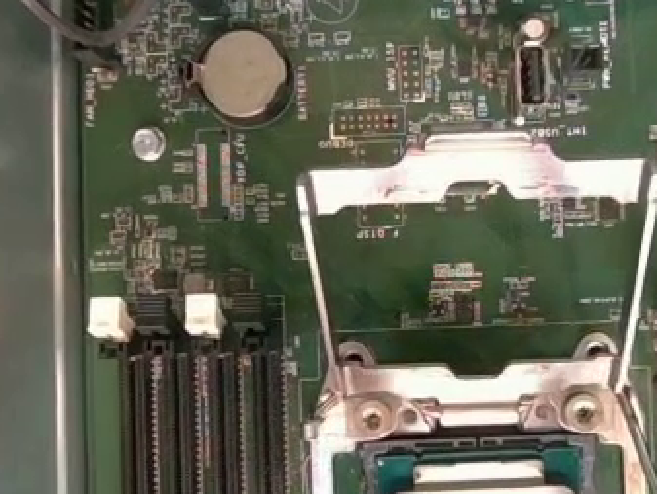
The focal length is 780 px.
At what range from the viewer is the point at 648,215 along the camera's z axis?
0.524 ft

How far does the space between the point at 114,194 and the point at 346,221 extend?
0.06 m

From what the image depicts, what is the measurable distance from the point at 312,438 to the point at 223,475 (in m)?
0.02

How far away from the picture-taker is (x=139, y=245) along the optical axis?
0.19m

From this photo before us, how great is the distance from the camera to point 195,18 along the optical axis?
18.9 centimetres

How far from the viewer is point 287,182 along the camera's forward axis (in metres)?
0.18

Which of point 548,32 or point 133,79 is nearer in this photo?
point 548,32

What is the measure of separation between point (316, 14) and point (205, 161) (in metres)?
0.04

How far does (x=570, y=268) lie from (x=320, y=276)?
0.06 m

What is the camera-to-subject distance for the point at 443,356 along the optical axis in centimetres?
17.5

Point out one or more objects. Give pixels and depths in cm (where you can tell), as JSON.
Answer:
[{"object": "cpu cover", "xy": [470, 178]}, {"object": "thin locking lever", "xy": [642, 266], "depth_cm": 16.7}]

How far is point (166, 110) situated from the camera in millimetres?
189

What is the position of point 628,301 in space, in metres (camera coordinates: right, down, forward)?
(0.068, 0.012, 0.169)

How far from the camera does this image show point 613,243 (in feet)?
0.56

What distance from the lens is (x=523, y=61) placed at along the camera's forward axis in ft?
0.55

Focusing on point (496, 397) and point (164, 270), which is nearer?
point (496, 397)

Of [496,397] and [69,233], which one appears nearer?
[496,397]

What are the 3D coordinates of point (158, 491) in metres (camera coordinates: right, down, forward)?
(-0.038, 0.056, 0.182)
